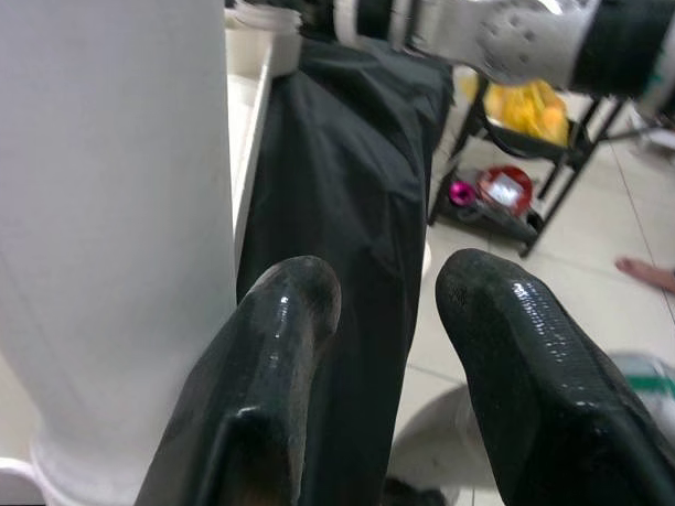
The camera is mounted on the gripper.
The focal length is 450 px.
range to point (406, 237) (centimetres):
31.4
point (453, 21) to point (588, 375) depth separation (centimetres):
19.3
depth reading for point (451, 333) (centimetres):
9.4
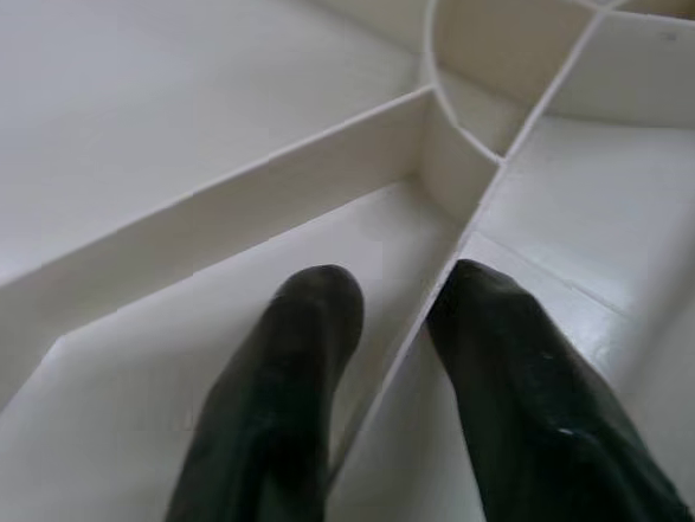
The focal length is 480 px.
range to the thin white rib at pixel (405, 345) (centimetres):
10.2
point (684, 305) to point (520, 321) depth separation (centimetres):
3.9
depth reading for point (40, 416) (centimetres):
11.2
